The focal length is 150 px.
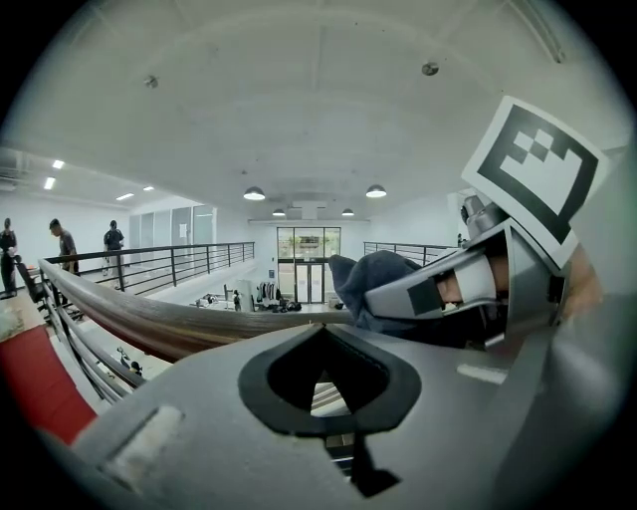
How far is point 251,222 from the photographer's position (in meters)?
7.00

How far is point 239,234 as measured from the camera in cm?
606.1

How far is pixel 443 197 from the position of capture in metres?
2.87

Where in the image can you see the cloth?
(370, 283)

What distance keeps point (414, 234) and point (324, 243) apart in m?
4.73

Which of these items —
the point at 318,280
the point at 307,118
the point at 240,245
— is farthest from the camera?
the point at 318,280

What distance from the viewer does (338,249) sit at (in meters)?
8.14

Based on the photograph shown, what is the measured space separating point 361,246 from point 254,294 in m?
6.39

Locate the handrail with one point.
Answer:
(149, 322)

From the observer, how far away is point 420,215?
3.79 meters

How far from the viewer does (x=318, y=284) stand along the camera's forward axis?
8.25 meters

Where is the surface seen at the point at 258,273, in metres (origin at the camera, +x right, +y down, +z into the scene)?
(-3.342, 1.079, 7.587)

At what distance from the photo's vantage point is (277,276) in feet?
25.59

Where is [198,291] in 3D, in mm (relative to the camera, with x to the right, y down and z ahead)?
(-2912, 909, 2940)

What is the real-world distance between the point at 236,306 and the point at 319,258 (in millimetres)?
5001

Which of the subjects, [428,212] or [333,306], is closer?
[428,212]

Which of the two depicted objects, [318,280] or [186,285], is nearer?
[186,285]

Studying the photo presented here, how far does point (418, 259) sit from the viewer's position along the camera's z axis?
377.1 centimetres

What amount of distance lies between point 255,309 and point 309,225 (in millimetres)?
5488
